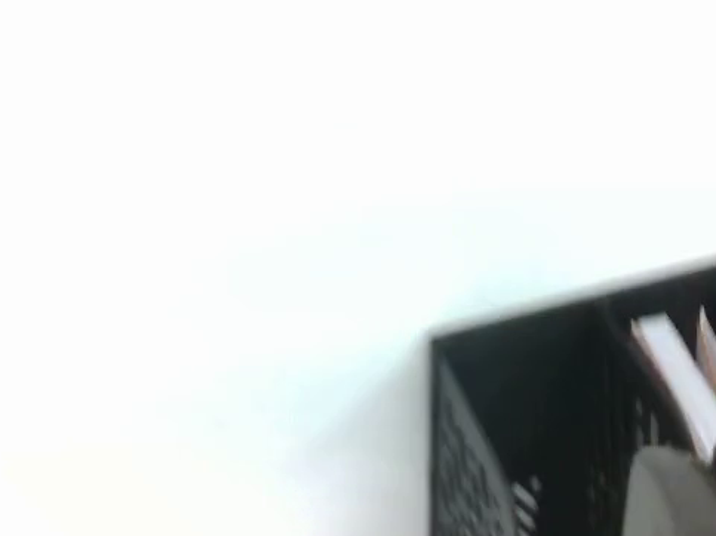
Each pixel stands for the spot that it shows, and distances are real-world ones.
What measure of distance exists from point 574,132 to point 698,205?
0.104m

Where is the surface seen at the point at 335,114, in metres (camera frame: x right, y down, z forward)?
(-0.009, -0.066, 0.383)

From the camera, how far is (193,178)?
373 millimetres

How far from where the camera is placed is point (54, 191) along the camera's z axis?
0.355 m

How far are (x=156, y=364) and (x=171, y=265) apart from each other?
2.08 inches

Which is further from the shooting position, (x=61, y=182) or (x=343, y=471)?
(x=343, y=471)

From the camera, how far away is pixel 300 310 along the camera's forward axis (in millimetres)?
426

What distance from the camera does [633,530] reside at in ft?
0.363

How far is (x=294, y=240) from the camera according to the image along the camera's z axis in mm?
406

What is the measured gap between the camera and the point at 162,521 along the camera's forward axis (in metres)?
0.464

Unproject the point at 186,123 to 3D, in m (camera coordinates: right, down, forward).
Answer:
(-0.069, -0.058, 0.362)

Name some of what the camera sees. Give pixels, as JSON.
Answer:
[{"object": "stand", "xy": [475, 478]}, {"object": "standing book", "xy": [678, 375]}]

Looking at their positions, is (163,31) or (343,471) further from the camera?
(343,471)

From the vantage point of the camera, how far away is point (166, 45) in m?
0.345

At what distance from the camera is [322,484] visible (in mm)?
492

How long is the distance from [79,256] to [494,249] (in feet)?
0.658

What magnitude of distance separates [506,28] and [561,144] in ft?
0.227
